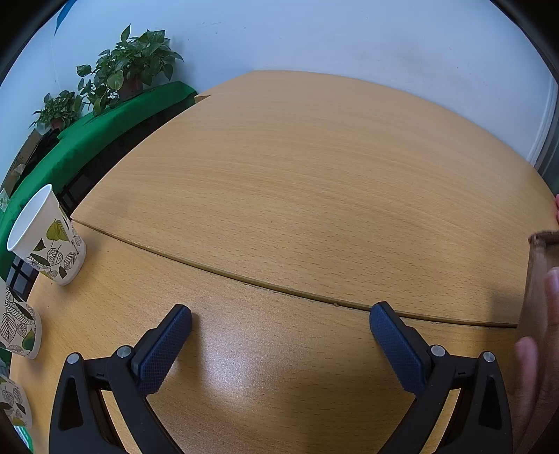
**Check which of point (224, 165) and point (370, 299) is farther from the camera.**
point (224, 165)

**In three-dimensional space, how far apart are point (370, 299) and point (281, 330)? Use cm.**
5.5

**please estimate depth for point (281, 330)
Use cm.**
11.0

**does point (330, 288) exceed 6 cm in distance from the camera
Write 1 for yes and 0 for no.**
1

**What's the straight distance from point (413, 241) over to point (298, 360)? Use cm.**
11.7

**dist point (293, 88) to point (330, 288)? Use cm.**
46.1

